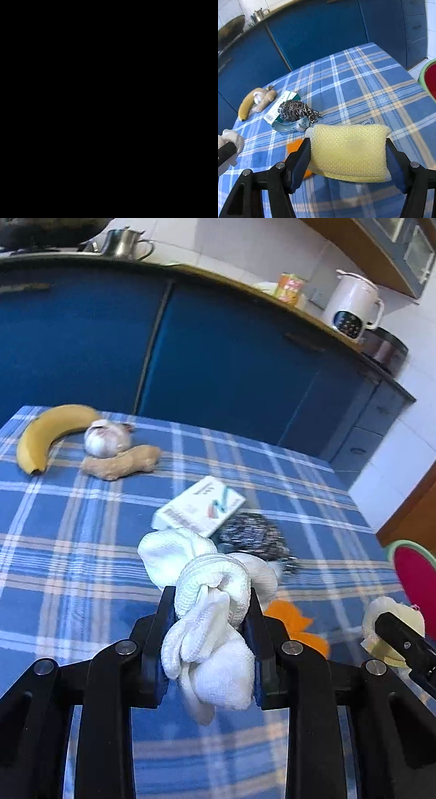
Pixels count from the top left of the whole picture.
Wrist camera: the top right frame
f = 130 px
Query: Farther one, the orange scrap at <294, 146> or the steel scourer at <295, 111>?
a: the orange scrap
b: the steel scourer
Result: b
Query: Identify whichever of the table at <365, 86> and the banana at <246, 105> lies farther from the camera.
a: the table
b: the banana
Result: b
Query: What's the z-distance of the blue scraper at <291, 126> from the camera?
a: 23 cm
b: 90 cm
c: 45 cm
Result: a
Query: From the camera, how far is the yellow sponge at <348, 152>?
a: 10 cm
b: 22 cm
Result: a
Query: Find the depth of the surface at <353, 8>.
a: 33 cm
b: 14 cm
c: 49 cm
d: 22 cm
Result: c
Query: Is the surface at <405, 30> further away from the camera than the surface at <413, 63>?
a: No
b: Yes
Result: a
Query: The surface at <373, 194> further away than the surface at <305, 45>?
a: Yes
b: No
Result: b
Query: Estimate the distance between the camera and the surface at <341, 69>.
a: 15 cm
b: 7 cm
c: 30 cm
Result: c
